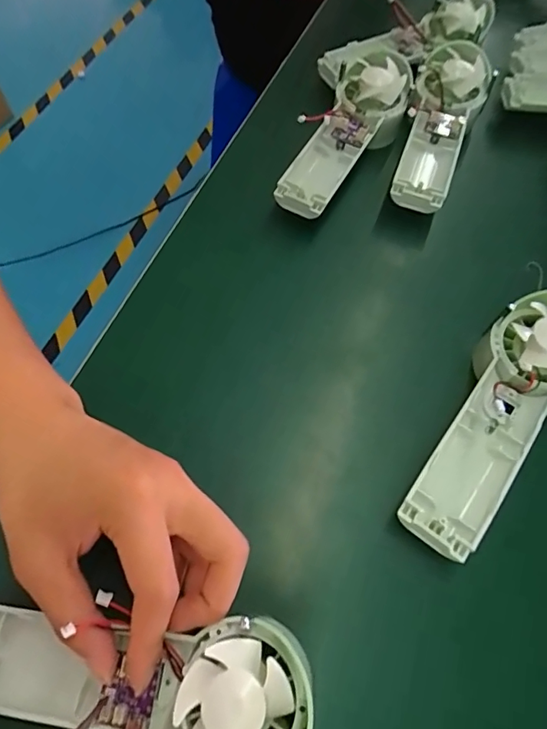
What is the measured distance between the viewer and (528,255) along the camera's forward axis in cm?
58.2

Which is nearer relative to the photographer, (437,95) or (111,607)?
(111,607)

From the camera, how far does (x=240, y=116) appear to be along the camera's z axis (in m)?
1.043

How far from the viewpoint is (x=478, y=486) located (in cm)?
26.7

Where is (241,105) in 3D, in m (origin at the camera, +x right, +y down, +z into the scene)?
(-0.070, -0.565, 1.018)

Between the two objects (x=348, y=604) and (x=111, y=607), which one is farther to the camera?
(x=348, y=604)

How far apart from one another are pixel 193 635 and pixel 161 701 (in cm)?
3.2

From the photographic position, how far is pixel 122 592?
21.9 centimetres

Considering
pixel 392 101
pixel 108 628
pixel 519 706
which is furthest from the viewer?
pixel 392 101

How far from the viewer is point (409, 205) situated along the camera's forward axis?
359mm

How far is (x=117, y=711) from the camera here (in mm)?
207

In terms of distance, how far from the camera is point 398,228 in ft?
1.245

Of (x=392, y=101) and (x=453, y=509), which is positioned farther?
(x=392, y=101)

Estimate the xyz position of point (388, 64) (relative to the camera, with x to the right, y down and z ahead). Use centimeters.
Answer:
(9.6, -25.2, 39.1)

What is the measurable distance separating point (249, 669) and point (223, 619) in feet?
0.088

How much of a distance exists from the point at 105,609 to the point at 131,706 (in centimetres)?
4.3

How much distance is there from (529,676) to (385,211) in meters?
0.317

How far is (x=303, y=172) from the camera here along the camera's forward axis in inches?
15.06

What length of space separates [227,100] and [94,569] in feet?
3.573

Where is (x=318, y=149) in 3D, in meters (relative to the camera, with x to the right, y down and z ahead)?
(0.037, -0.178, 0.385)

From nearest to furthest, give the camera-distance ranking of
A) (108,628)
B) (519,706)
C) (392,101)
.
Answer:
(108,628), (519,706), (392,101)

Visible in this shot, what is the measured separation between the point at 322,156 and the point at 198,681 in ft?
1.192

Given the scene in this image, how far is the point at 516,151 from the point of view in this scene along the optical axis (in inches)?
18.04
